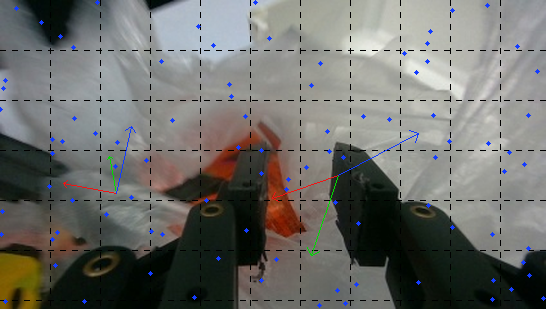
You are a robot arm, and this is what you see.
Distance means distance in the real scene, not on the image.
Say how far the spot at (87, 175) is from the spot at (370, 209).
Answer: Roughly 0.144 meters.
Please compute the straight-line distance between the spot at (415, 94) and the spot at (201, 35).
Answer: Roughly 0.279 meters.
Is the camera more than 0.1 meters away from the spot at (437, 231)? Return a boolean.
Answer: false
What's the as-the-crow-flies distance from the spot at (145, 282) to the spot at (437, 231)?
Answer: About 0.066 meters, straight-line.
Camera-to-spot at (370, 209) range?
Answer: That's 0.074 meters.
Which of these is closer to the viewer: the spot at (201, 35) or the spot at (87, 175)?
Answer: The spot at (87, 175) is in front.
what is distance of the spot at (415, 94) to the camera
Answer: I'd say 0.280 meters.
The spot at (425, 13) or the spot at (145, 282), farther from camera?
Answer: The spot at (425, 13) is farther.
